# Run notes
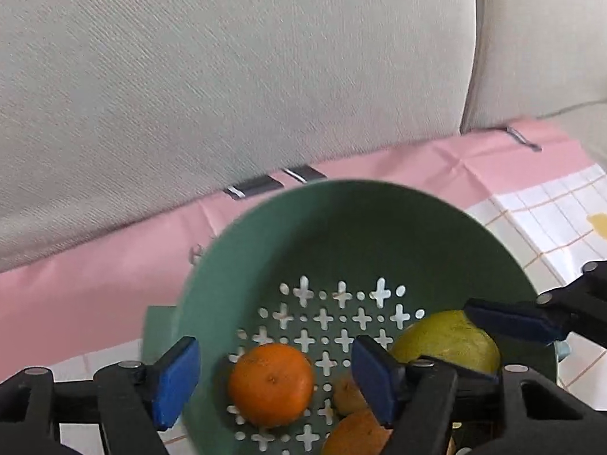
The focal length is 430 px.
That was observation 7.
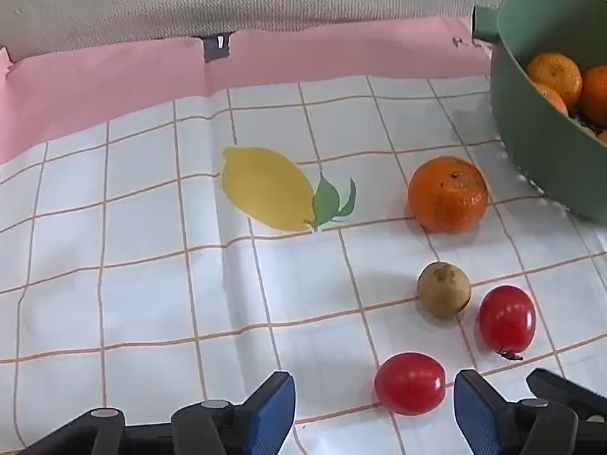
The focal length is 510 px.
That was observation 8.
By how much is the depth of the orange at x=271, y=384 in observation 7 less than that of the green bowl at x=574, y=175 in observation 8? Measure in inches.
1.9
